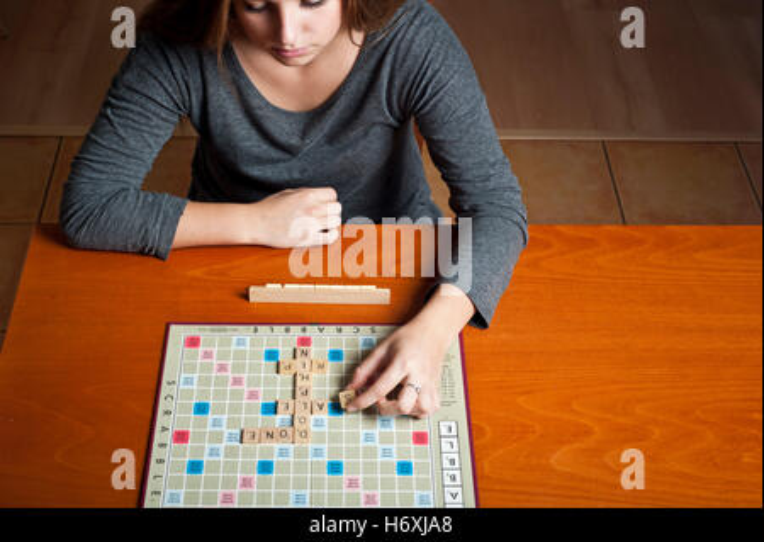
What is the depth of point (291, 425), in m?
0.692
